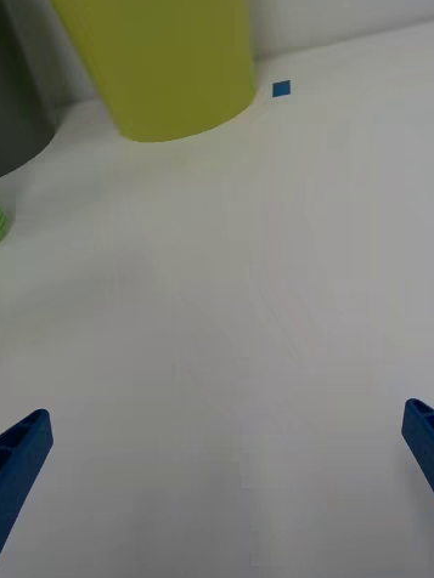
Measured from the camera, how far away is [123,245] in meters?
0.356

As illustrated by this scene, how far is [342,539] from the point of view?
0.179 m

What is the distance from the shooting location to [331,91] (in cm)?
46.1

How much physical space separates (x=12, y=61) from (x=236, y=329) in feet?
1.290

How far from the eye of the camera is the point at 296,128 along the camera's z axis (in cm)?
42.4

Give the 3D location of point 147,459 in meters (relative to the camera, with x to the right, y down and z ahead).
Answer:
(-0.032, 0.080, 0.224)

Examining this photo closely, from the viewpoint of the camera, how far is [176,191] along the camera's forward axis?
1.296ft

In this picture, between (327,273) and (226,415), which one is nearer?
(226,415)

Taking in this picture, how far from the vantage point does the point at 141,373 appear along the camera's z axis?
10.34 inches

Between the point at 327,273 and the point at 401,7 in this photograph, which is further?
the point at 401,7

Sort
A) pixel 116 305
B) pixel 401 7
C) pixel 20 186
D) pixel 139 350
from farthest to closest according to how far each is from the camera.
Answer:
1. pixel 401 7
2. pixel 20 186
3. pixel 116 305
4. pixel 139 350

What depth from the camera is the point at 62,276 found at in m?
0.346

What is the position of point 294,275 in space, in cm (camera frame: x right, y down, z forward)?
(4.7, -0.9, 28.8)

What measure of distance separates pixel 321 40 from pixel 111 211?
0.358 meters

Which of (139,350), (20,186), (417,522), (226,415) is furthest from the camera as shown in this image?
(20,186)

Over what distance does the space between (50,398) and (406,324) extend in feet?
0.641

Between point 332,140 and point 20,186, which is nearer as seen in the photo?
point 332,140

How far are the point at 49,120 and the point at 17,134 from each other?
0.197 feet

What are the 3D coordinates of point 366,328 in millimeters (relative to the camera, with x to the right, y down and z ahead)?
(78, 20, 246)

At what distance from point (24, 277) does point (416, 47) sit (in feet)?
1.486

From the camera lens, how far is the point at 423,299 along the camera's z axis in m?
0.250

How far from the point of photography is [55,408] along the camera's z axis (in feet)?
0.854

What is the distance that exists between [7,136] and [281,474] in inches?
17.58
